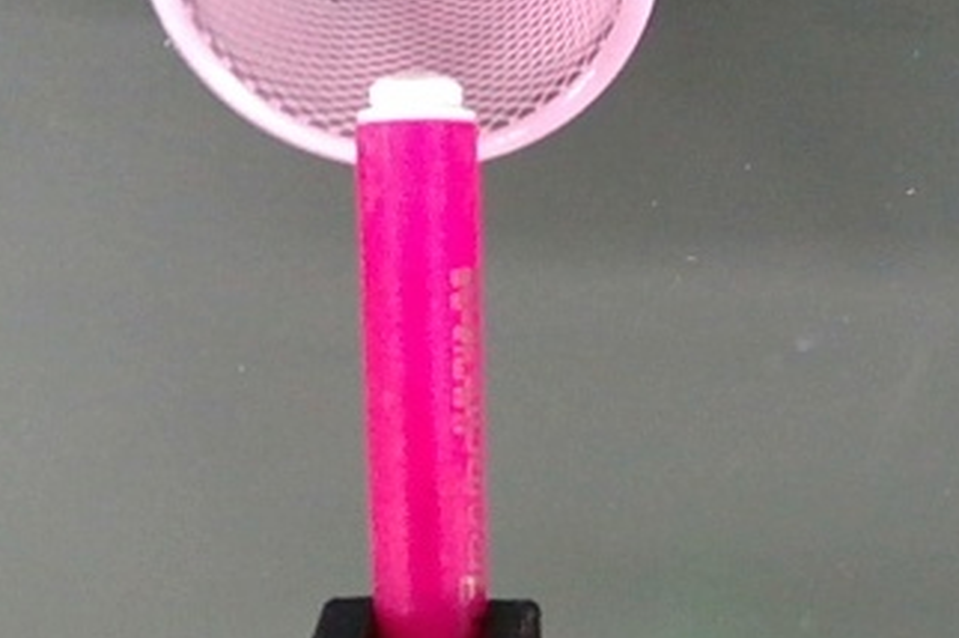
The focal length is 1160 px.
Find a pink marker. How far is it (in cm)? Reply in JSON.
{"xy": [421, 260], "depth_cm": 14.2}
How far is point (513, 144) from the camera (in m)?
0.23
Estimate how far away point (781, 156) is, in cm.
34.8
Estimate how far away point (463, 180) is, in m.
0.14
